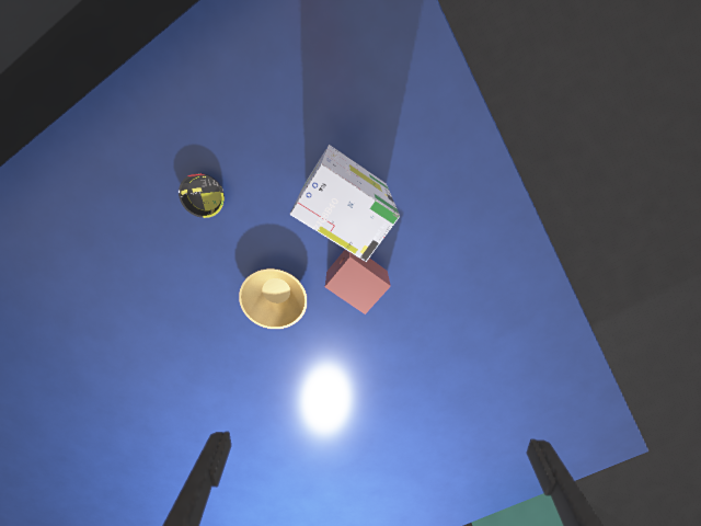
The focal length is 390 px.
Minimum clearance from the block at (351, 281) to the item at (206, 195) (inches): 7
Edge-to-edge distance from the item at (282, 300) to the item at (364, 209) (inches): 5
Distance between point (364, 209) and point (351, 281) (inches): 7
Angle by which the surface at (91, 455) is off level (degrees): 0
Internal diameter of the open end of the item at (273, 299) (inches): 4
